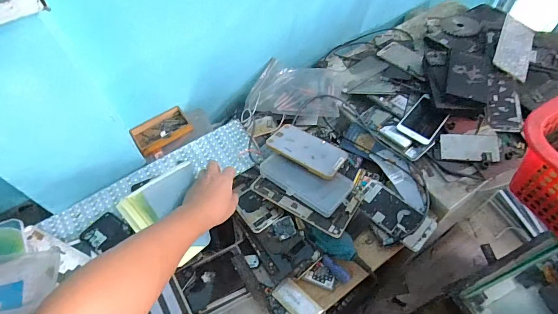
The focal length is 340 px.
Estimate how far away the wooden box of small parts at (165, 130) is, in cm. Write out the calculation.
Endpoints: (136, 147), (187, 119)
Physical size ≈ 12.9 cm
Apparent size = sqrt((187 - 136)^2 + (147 - 119)^2) = 58 px
Depth = focal length * physical size / apparent size = 340 * 12.9 / 58 = 75.6 cm
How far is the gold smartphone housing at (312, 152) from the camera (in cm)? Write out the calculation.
Endpoints: (273, 134), (340, 167)
Physical size ≈ 16.1 cm
Apparent size = sqrt((340 - 273)^2 + (167 - 134)^2) = 75 px
Depth = focal length * physical size / apparent size = 340 * 16.1 / 75 = 73.0 cm
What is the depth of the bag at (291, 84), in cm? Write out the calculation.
Endpoints: (247, 96), (339, 113)
Physical size ≈ 23.0 cm
Apparent size = sqrt((339 - 247)^2 + (113 - 96)^2) = 94 px
Depth = focal length * physical size / apparent size = 340 * 23.0 / 94 = 83.2 cm
